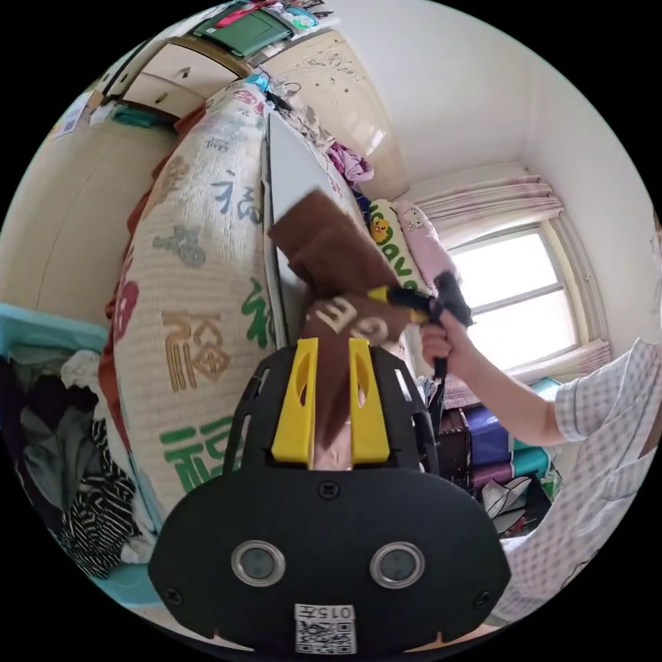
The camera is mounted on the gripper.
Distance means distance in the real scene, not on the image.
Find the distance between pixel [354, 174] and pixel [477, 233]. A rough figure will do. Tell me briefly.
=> Around 1.4m, point to point.
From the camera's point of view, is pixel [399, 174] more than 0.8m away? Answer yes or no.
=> yes
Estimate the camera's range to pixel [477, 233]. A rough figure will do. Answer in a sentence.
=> I'd say 1.5m.
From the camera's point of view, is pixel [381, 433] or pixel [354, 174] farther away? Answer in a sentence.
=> Pixel [354, 174], it's more distant.
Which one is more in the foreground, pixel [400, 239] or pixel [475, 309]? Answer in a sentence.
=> Pixel [400, 239] is closer.
